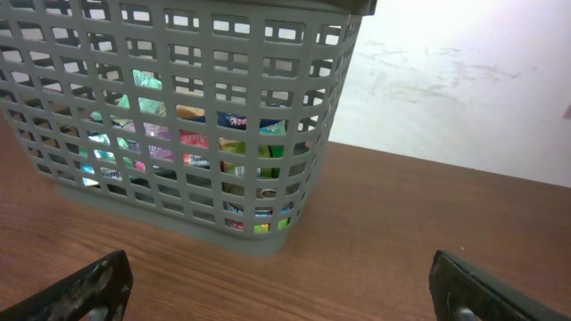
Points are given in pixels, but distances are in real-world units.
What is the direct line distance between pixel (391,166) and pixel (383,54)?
Around 20.6 cm
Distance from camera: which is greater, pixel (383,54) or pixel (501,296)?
Pixel (383,54)
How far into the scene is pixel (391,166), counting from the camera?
Around 55.0 cm
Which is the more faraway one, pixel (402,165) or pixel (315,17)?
Pixel (402,165)
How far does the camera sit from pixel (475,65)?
Around 49.3 cm
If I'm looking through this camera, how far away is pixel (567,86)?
Around 47.5 cm
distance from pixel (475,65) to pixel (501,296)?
Around 54.8 cm
